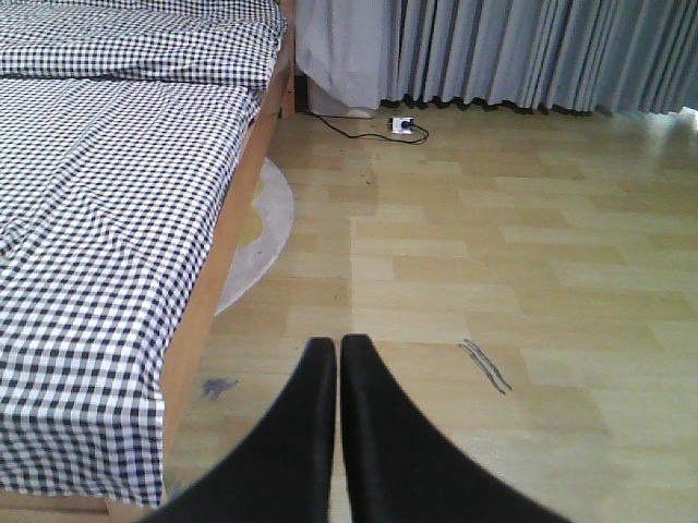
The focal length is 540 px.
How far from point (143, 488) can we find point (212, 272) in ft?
1.422

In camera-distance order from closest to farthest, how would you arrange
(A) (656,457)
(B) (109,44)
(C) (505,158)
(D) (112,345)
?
(D) (112,345) < (A) (656,457) < (B) (109,44) < (C) (505,158)

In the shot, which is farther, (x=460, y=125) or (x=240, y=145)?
(x=460, y=125)

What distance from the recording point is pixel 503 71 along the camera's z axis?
2711 millimetres

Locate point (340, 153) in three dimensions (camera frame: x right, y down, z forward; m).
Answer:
(0.015, -0.344, 2.172)

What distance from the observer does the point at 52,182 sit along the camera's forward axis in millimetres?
1035

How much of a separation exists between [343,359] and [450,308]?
1376 millimetres

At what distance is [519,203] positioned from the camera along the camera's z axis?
205.3 centimetres

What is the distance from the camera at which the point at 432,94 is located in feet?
9.142

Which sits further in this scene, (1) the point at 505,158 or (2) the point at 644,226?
(1) the point at 505,158

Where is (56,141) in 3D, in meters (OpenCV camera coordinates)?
(-0.610, -0.212, 1.182)

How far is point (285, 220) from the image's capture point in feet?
5.679

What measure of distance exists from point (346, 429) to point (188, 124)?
45.50 inches

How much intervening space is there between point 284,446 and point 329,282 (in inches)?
56.07

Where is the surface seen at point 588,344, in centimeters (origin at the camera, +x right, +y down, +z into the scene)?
(66.6, 28.2, 144.4)

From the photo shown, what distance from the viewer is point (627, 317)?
154.0 cm

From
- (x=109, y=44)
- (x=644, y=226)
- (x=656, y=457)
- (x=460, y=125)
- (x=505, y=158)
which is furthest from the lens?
(x=460, y=125)

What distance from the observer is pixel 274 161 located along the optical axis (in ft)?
6.820

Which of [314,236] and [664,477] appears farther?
[314,236]

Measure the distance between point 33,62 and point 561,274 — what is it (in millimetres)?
1666

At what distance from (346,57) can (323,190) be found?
896 millimetres

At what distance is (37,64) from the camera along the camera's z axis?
151.5cm

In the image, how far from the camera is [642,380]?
1.348 metres
